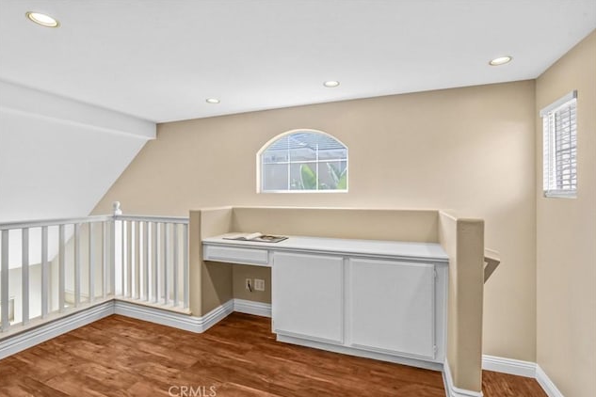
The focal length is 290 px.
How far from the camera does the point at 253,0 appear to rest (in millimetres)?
1478

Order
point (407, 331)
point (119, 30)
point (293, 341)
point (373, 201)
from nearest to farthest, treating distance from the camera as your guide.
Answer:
1. point (119, 30)
2. point (407, 331)
3. point (293, 341)
4. point (373, 201)

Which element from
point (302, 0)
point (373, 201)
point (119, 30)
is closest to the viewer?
point (302, 0)

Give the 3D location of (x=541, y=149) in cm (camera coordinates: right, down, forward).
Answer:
(199, -40, 240)

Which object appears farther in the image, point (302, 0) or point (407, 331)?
point (407, 331)

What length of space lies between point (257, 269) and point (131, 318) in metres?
1.38

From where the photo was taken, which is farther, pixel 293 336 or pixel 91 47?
pixel 293 336

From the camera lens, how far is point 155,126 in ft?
13.3

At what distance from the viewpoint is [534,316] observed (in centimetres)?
251

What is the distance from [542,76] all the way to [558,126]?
1.55ft

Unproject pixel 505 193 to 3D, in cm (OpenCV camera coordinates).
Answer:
(181, -5, 258)

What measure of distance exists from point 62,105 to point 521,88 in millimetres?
4302

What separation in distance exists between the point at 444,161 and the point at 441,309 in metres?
1.38

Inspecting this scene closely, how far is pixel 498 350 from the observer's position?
2604mm

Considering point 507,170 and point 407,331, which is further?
point 507,170

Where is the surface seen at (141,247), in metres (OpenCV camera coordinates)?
(-2.24, 0.71, 4.20)

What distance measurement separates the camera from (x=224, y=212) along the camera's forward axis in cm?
320

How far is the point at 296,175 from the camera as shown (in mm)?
3485

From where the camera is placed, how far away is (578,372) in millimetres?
1879

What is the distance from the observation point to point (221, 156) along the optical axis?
3691 mm

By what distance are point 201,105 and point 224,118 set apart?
439 mm

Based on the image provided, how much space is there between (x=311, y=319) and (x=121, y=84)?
8.63ft

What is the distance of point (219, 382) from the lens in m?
2.04
